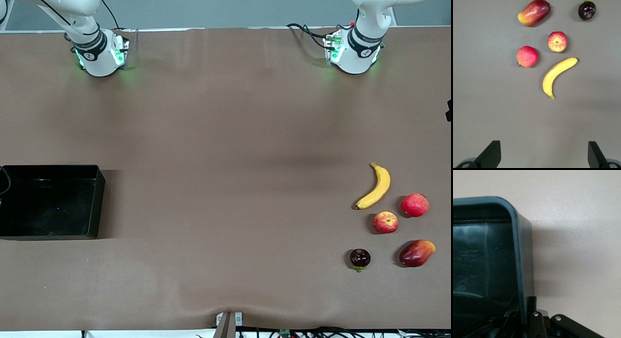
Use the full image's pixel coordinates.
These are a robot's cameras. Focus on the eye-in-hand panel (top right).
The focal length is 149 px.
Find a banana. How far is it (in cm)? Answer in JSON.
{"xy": [551, 77], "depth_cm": 57.7}
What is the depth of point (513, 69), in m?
0.61
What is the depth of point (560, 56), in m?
0.59
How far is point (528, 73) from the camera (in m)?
0.61
